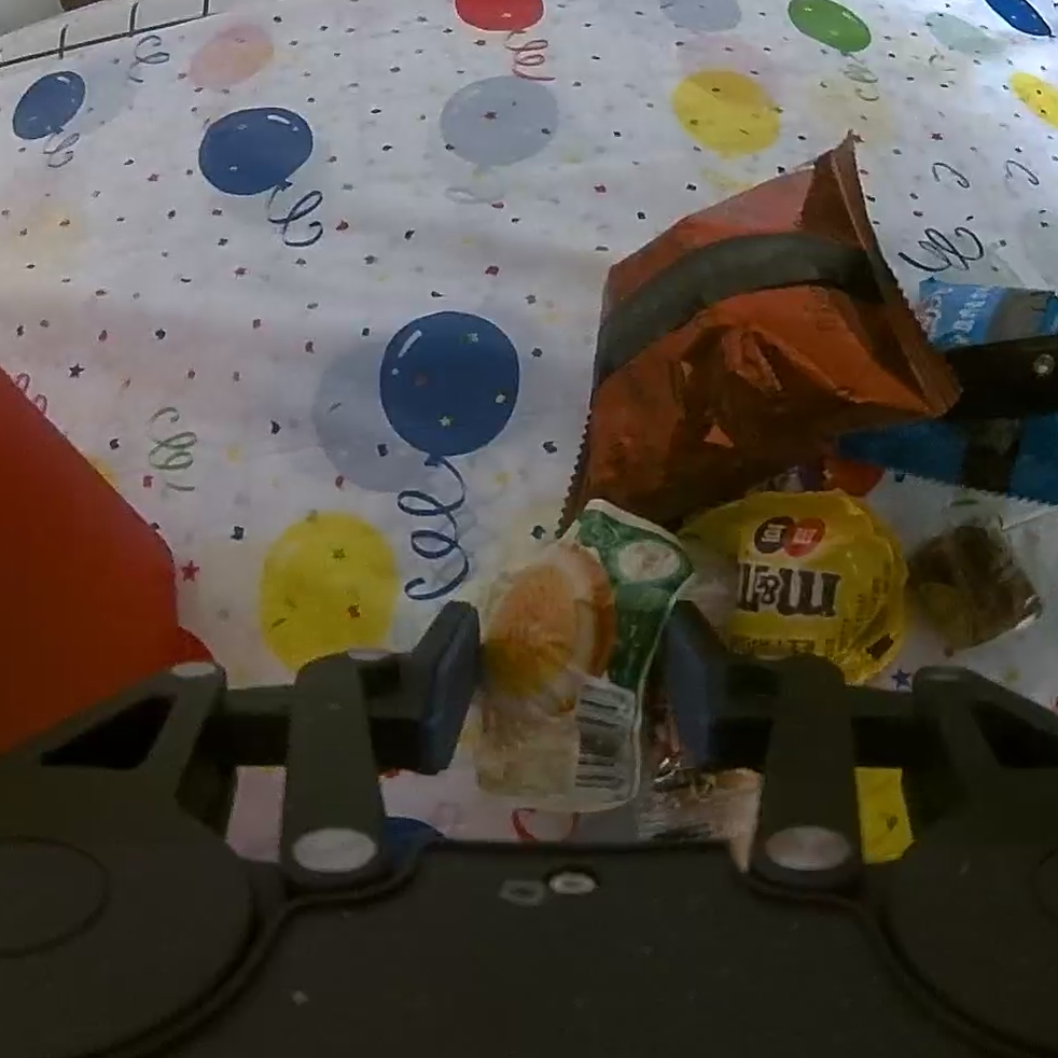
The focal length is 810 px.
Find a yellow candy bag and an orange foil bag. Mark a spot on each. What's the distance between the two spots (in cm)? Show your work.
Yellow candy bag: at (821, 571), depth ≈ 15.6 cm
Orange foil bag: at (755, 333), depth ≈ 15.5 cm
Difference in the image plane ≈ 5.0 cm
Depth difference = 15.6 - 15.5 = 0.1 cm
Total distance = √(difference in the image plane² + depth difference²) = √(5.0² + 0.1²) = 5.0 cm
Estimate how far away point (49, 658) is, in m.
0.111
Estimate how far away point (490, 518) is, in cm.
19.8
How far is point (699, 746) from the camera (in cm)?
9.7
